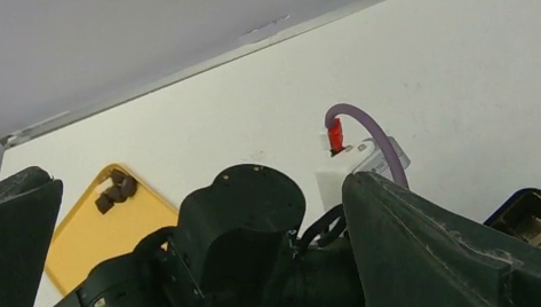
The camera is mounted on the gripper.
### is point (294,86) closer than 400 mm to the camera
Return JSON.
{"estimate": false}

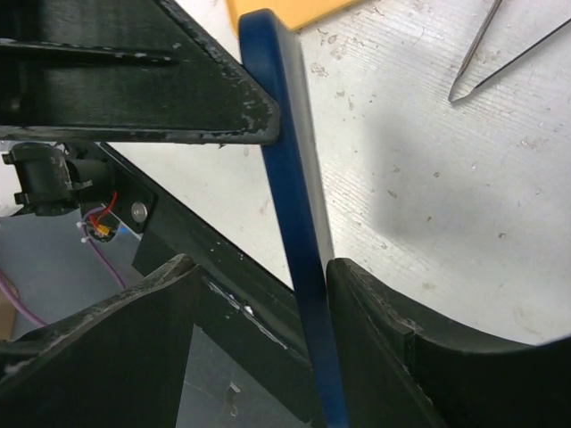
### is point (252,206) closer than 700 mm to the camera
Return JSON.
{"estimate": true}

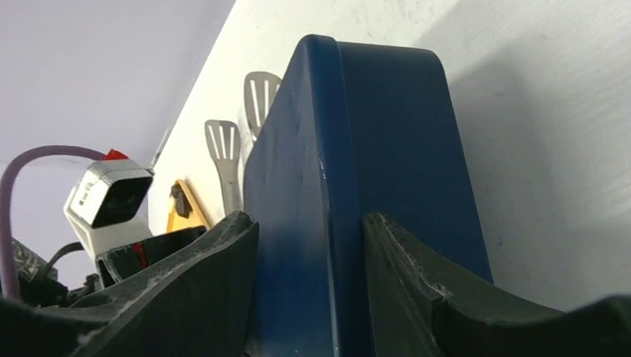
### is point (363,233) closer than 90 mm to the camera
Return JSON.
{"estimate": false}

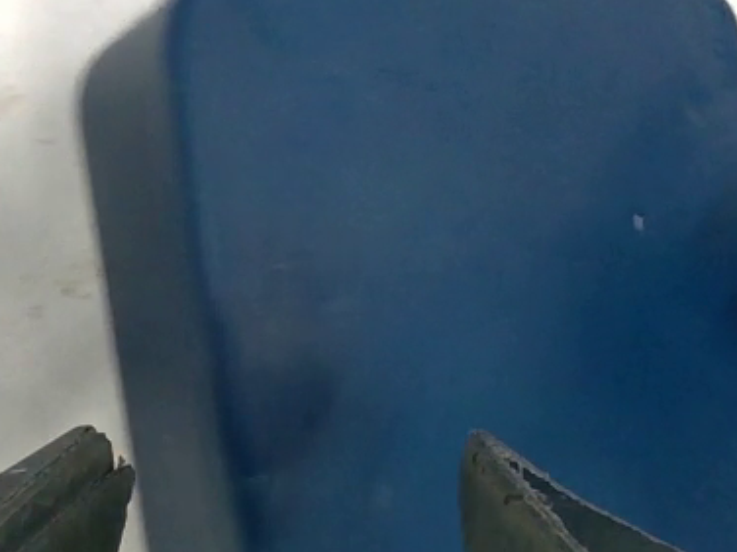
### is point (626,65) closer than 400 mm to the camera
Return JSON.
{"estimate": true}

